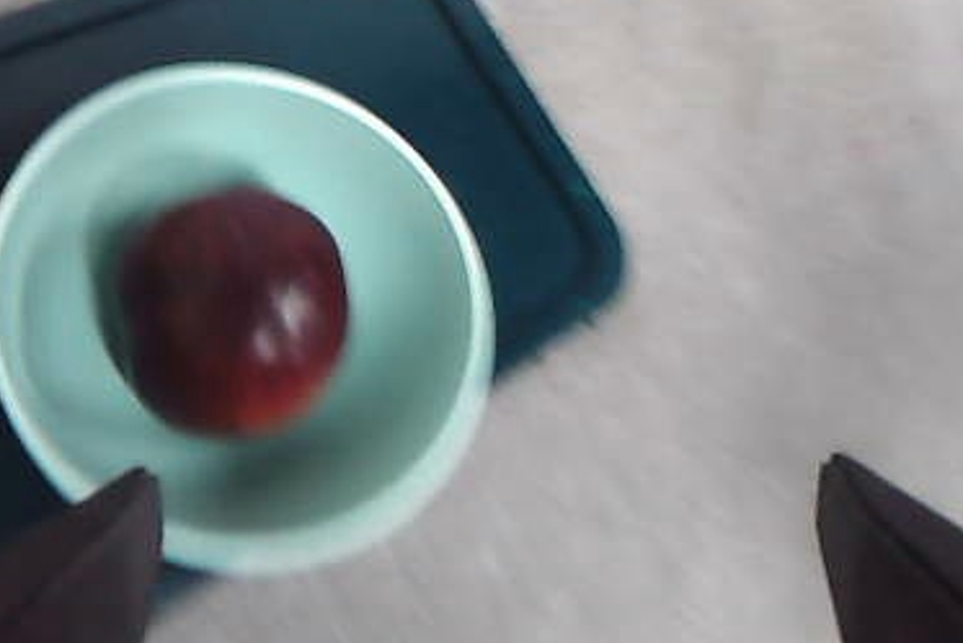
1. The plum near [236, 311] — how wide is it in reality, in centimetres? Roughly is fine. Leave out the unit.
5
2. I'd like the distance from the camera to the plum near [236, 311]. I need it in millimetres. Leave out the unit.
284
